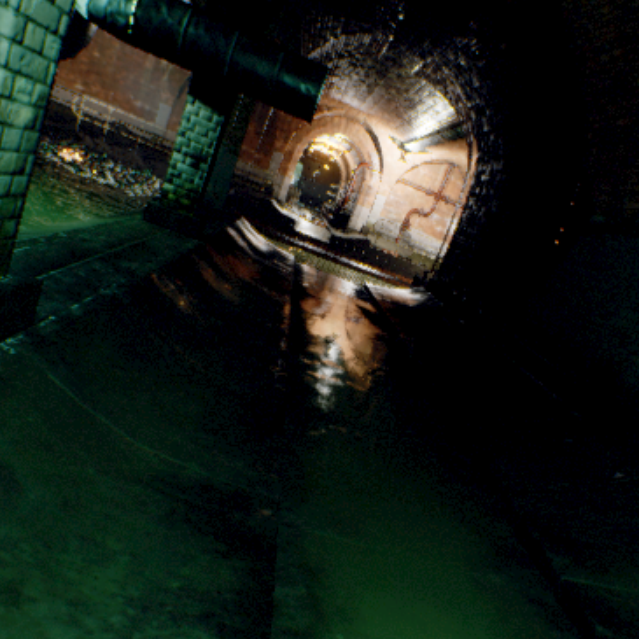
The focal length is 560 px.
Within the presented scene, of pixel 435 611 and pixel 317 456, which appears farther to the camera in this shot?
pixel 317 456

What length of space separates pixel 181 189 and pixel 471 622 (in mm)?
5923

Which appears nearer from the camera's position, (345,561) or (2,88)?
(2,88)

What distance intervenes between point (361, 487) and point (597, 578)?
4.84 ft

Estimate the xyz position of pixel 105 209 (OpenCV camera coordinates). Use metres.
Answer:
(-3.13, -1.60, 8.89)

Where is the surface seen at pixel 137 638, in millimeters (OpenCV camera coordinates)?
(-540, 963, 1674)

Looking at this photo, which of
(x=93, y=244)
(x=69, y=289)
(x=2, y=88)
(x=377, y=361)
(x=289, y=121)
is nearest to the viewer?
(x=2, y=88)

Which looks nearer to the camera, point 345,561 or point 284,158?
point 345,561

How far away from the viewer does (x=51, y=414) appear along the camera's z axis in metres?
2.38

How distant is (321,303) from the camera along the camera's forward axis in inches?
348

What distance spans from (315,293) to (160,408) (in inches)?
261

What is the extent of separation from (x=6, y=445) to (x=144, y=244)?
387cm

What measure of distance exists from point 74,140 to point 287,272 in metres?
17.4

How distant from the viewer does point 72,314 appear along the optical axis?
10.4 feet

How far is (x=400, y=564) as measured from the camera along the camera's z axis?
9.00 ft

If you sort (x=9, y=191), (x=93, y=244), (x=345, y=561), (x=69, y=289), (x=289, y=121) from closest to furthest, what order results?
(x=9, y=191) → (x=345, y=561) → (x=69, y=289) → (x=93, y=244) → (x=289, y=121)

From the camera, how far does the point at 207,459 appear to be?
283cm

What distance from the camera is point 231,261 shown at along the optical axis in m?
7.77

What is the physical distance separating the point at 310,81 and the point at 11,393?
5.09 metres

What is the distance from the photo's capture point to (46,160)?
11999 mm

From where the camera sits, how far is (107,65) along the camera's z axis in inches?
991

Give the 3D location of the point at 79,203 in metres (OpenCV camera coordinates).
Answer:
(-3.41, -1.62, 8.66)

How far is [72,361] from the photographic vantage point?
2.79 metres
